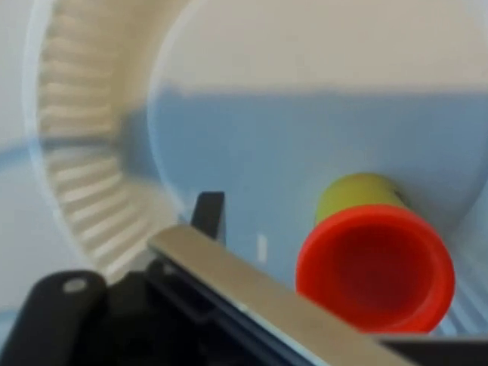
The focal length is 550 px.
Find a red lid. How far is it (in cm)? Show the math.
Pixel: (375, 275)
Endpoints: (315, 228), (447, 308)
Apparent size = √((447 - 315)² + (308 - 228)²) = 154 px
Real size ≈ 4.9 cm
Distance from the camera = focal length × real size / apparent size = 550 × 4.9 / 154 = 17.5 cm
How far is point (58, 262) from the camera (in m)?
0.255
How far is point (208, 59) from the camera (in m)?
0.215
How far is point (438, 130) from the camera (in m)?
0.216
